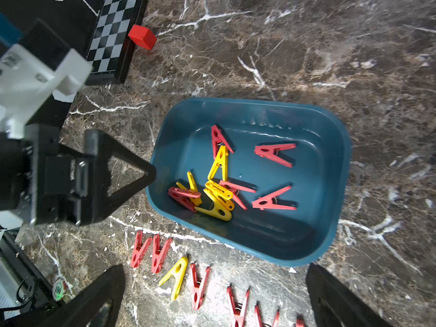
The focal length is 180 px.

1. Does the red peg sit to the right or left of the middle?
left
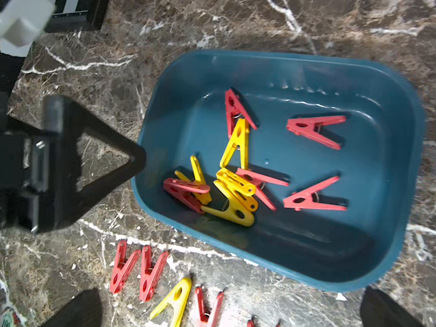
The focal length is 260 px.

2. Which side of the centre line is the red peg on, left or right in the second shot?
left
